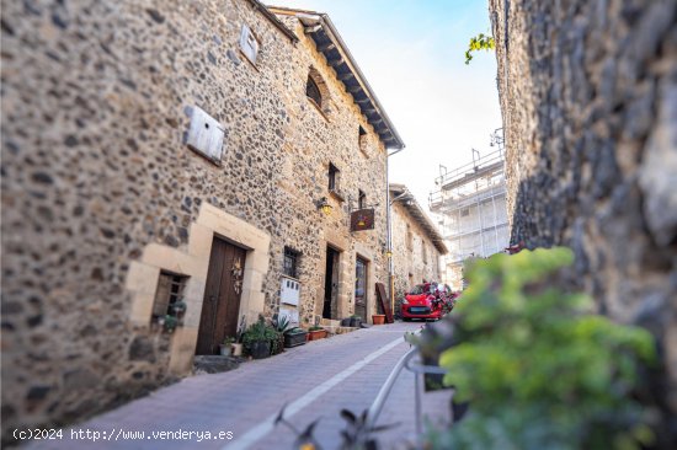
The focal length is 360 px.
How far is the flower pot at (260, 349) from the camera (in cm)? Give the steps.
Opposite edges: (250, 349), (270, 349)
Physical span ≈ 31.4 cm
Apparent span = 270 - 250 = 20 px
Depth = focal length · physical span / apparent span = 360 · 31.4 / 20 = 565.2 cm
